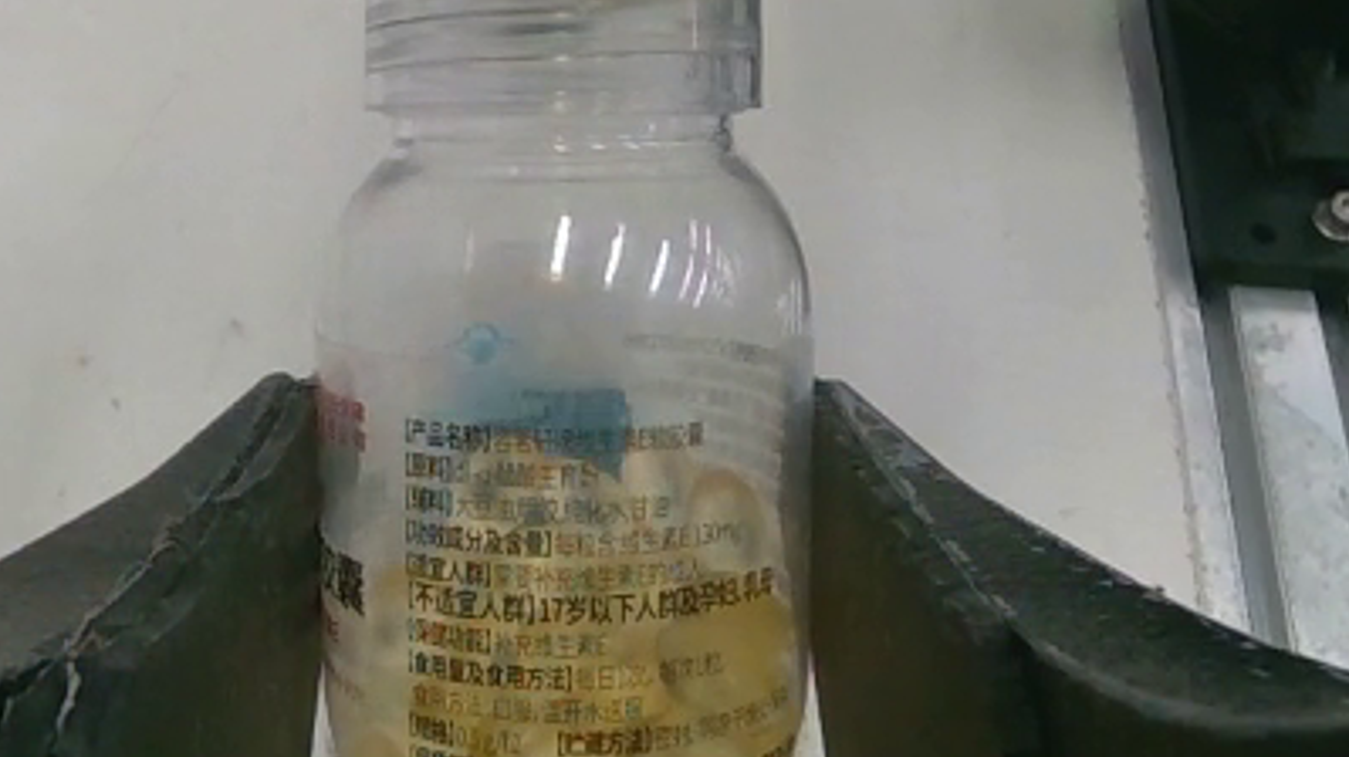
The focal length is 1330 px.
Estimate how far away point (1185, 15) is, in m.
0.37
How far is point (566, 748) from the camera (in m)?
0.12
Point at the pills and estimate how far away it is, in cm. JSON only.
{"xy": [681, 691], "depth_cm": 11.7}
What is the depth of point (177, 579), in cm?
9.0
